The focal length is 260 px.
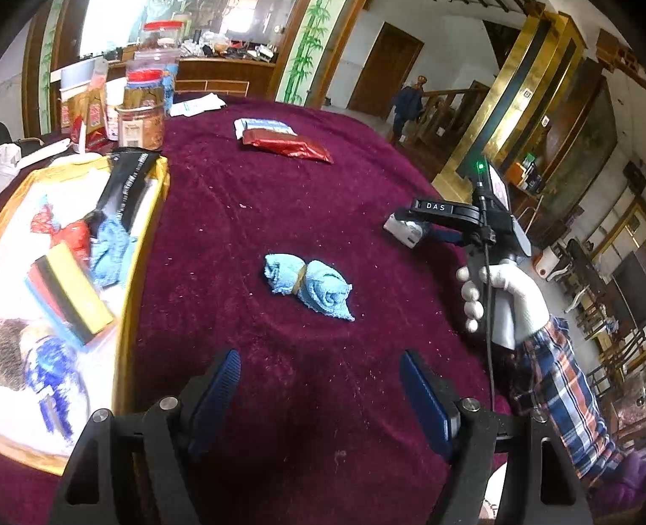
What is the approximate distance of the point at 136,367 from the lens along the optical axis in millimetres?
138

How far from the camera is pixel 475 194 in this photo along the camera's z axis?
0.25 meters

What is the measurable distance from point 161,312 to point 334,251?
0.19 m

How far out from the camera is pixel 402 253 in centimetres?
33.7

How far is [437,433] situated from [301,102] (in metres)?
1.58

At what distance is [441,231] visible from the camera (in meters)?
0.38

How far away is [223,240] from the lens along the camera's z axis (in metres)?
0.25

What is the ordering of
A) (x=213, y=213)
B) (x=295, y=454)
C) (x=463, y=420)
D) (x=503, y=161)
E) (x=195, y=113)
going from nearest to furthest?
(x=463, y=420) → (x=295, y=454) → (x=213, y=213) → (x=195, y=113) → (x=503, y=161)

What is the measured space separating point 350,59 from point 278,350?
499.9cm

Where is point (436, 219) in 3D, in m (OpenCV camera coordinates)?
(0.130, -0.050, 0.276)

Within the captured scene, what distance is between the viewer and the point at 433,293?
301 millimetres

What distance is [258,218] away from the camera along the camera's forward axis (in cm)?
28.9

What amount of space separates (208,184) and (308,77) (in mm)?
1274

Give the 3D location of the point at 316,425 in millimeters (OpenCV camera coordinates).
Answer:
(-4, 115, 159)

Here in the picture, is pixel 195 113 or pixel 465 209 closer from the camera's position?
pixel 465 209

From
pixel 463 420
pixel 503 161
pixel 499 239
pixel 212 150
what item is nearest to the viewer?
pixel 463 420

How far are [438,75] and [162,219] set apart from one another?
561.3cm

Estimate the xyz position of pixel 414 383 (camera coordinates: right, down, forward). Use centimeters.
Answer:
(3.7, 4.8, 9.1)

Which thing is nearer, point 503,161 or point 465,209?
point 465,209

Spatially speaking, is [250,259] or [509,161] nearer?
[250,259]

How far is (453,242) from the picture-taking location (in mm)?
357

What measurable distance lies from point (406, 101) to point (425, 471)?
135.24 inches

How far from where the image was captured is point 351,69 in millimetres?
3712
